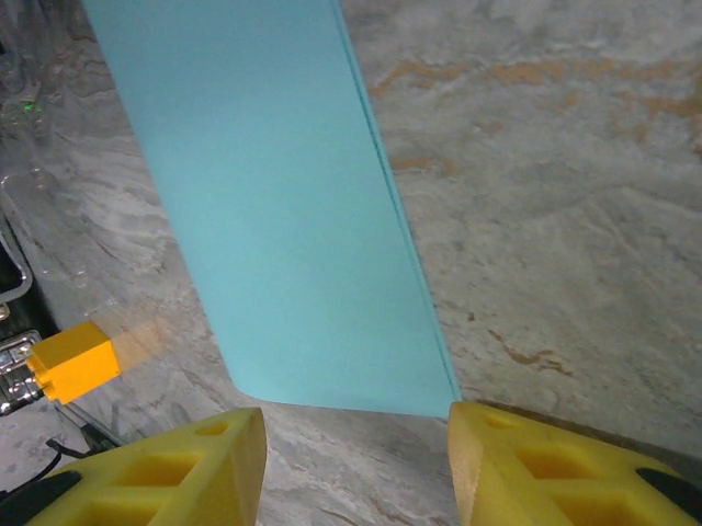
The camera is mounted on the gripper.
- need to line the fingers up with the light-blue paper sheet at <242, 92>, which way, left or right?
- Left.
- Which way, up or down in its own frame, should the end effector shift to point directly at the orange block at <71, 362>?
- Down.
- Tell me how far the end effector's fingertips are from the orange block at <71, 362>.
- 10.0 in.
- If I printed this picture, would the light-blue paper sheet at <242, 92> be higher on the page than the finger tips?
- Yes.
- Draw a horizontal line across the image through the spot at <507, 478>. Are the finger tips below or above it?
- Above.
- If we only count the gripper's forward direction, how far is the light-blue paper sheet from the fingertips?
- 1.8 in.
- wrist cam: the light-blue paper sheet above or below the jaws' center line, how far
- Up 2.6 in.
